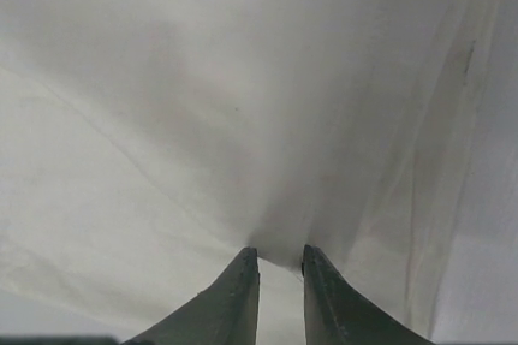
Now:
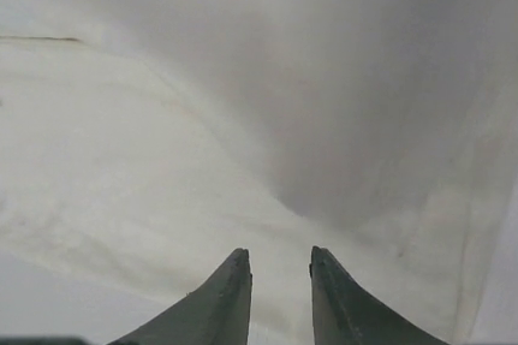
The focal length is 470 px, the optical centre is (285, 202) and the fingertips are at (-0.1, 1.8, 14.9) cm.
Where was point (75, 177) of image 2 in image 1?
[13, 195]
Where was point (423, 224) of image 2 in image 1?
[363, 249]
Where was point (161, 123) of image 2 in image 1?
[86, 140]
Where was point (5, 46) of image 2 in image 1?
out of view
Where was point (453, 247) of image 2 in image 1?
[397, 273]
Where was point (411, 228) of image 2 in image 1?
[351, 253]
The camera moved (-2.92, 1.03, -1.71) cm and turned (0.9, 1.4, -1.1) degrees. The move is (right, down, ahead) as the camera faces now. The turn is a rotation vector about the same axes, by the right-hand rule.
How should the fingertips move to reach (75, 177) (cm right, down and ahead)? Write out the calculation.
Same point in image 1: (13, 195)
Lens distortion: small
Corrected for the turn = (13, 195) rotated by (-0.9, -1.4, 1.1) degrees = (-2, 197)
Disparity in x = -2 - 75 = -77 px
Pixels from centre = -2 - 285 = -287 px
Depth = (focal length * move right - pixels from centre * move ahead) / disparity = (470 * (-2.92) - (-287) * (-1.71)) / (-77) = (-1372.4 - 490.77) / (-77) = -1863.17 / (-77) = 24.2 cm
Right of the camera = (x - centre x) * depth / focal length = (75 - 285) * 24.2 / 470 = -10.8 cm
Down from the camera = (y - centre y) * depth / focal length = (177 - 202) * 24.2 / 470 = -1.3 cm
From the fingertips = (right, down, depth) - fingertips = (-10.8, -1.3, 24.2) - (-0.1, 1.8, 14.9) = (-10.7, -3.1, 9.3) cm
Between the fingers? no
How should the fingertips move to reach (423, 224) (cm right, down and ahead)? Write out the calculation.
Same point in image 1: (363, 249)
Lens distortion: small
Corrected for the turn = (363, 249) rotated by (-0.9, -1.4, 1.1) degrees = (350, 258)
Disparity in x = 350 - 423 = -73 px
Pixels from centre = 350 - 285 = 65 px
Depth = (focal length * move right - pixels from centre * move ahead) / disparity = (470 * (-2.92) - 65 * (-1.71)) / (-73) = (-1372.4 - (-111.15)) / (-73) = -1261.25 / (-73) = 17.3 cm
Right of the camera = (x - centre x) * depth / focal length = (423 - 285) * 17.3 / 470 = 5.1 cm
Down from the camera = (y - centre y) * depth / focal length = (224 - 202) * 17.3 / 470 = 0.8 cm
From the fingertips = (right, down, depth) - fingertips = (5.1, 0.8, 17.3) - (-0.1, 1.8, 14.9) = (5.2, -1.0, 2.4) cm
Between the fingers? no
